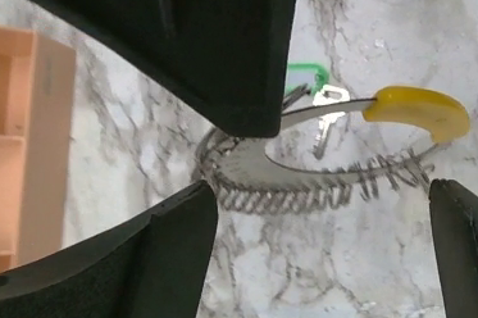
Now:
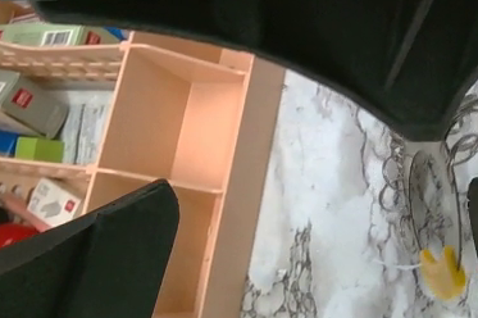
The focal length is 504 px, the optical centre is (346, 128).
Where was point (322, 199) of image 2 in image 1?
hidden
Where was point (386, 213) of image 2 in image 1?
hidden
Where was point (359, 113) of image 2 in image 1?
[140, 157]
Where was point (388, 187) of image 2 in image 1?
hidden
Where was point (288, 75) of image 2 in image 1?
[74, 128]
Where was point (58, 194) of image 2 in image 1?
out of view
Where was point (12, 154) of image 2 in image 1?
out of view
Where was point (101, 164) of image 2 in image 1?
out of view
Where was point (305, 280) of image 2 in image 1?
hidden
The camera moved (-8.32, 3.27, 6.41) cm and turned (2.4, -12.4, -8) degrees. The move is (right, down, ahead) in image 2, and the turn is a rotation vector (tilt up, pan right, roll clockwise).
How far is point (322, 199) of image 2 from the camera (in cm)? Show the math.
In image 1: hidden, so can't triangulate
Depth by eye ≈ 33.3 cm
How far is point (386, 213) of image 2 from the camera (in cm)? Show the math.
In image 1: hidden, so can't triangulate
Depth by eye ≈ 31.4 cm
